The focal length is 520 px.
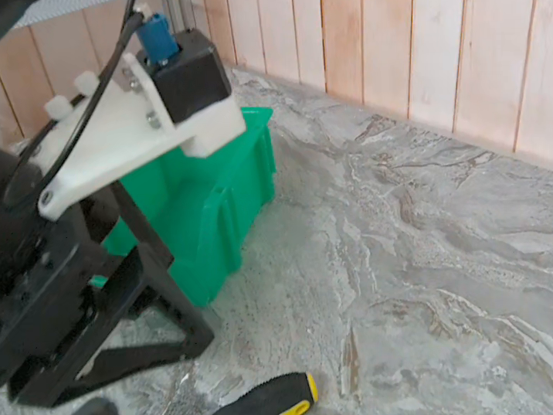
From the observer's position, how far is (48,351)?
0.23 m

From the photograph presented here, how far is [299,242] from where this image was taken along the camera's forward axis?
1.540ft

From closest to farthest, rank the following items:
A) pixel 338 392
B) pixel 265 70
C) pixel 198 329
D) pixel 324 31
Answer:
pixel 198 329 < pixel 338 392 < pixel 324 31 < pixel 265 70

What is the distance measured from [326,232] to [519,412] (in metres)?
0.21

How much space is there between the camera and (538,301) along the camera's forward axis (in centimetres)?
37.5

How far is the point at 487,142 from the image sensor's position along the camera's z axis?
57.1 cm

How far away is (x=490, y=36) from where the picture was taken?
0.51 meters

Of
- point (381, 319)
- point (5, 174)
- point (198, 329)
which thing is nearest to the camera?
point (5, 174)

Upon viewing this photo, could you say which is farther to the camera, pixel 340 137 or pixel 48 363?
pixel 340 137

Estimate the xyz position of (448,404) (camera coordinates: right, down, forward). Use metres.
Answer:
(0.111, 0.116, 0.334)

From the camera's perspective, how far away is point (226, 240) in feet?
1.41

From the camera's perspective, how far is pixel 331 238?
46.7 cm

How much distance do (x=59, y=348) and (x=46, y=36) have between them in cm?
63.2

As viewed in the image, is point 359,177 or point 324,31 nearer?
point 359,177

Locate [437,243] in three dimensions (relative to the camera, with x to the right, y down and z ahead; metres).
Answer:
(0.140, 0.028, 0.439)

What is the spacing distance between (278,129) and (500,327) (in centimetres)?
34.6

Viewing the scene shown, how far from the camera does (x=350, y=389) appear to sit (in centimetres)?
35.6

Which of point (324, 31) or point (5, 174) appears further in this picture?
point (324, 31)

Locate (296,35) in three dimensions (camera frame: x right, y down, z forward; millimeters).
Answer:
(28, -227, 711)

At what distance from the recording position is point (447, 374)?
0.35 meters

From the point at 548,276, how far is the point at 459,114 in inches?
9.69

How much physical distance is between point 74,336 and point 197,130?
9.1cm

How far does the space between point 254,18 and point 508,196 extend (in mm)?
462
